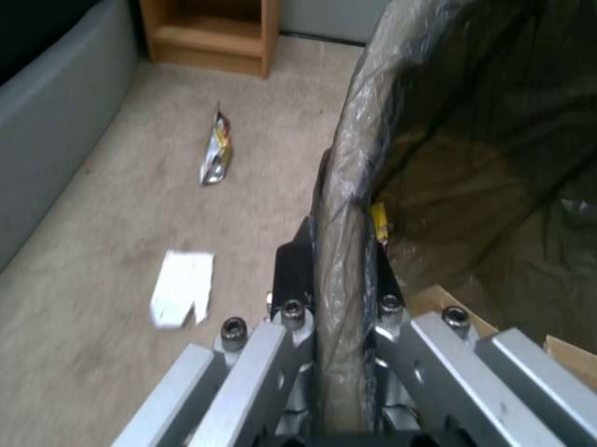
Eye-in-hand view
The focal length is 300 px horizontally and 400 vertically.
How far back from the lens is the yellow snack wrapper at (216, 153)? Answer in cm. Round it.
about 77cm
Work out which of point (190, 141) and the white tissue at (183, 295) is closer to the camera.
the white tissue at (183, 295)
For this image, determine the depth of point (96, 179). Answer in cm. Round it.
about 71cm
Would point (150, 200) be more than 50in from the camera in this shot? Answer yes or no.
no
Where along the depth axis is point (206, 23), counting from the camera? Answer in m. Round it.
about 1.13m
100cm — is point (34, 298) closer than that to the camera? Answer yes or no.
yes
